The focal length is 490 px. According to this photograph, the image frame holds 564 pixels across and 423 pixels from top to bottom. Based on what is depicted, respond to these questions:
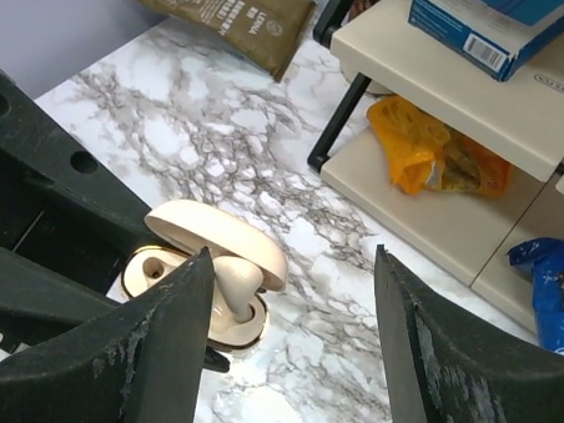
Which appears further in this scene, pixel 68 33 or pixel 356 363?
pixel 68 33

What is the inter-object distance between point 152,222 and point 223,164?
0.501 m

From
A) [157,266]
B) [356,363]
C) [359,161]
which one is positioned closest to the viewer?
[157,266]

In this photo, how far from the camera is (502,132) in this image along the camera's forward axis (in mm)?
385

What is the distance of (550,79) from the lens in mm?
421

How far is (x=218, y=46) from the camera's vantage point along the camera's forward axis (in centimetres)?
79.1

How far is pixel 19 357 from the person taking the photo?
77 millimetres

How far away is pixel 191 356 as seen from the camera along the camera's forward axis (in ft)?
0.407

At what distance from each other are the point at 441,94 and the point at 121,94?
503mm

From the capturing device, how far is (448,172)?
568 millimetres

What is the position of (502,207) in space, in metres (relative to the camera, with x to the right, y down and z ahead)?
(0.272, -0.005, 0.588)

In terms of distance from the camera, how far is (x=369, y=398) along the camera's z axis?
1.646ft

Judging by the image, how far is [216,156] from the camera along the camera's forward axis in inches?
26.45

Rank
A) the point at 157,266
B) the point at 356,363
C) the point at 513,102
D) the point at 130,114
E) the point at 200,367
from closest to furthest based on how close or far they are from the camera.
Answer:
the point at 200,367 → the point at 157,266 → the point at 513,102 → the point at 356,363 → the point at 130,114

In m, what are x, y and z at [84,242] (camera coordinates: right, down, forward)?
(-0.079, 0.012, 0.202)

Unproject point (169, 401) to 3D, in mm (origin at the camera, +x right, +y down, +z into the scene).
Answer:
(-24, 40, 106)

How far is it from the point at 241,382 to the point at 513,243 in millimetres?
347

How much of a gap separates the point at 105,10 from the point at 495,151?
652mm

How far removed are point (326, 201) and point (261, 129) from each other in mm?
151

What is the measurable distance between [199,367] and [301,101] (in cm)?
62.9

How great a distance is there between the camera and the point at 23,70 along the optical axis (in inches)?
28.91

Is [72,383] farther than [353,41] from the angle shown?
No

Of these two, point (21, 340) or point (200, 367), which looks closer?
point (200, 367)
